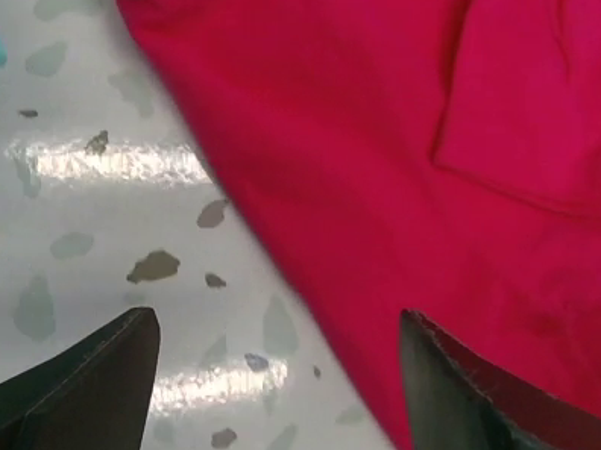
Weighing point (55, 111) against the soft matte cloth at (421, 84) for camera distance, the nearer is point (55, 111).
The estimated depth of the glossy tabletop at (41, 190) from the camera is 20 cm.
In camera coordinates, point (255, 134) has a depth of 22 cm.
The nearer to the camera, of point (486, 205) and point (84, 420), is point (84, 420).
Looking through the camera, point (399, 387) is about 26 cm away.
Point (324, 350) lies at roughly 25 cm from the camera.
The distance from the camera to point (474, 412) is 8 cm.
